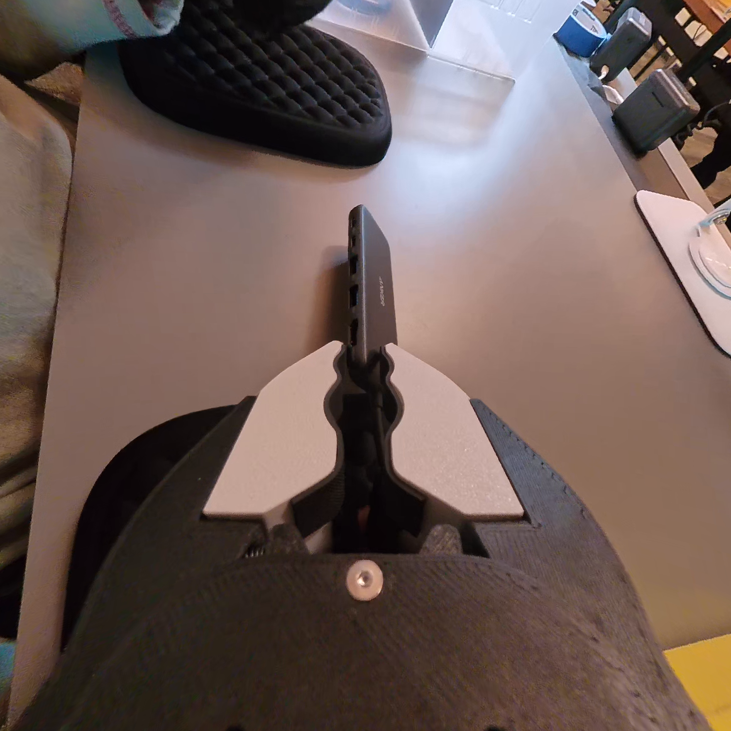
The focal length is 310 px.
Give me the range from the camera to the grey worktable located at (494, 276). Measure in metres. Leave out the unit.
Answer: 0.25
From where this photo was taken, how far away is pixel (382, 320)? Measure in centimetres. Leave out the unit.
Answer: 16
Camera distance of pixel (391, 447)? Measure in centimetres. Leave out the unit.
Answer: 8
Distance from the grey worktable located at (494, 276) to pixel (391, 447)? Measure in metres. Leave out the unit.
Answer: 0.22
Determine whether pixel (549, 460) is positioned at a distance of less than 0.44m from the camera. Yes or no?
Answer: yes
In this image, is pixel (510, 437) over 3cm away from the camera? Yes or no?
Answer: yes
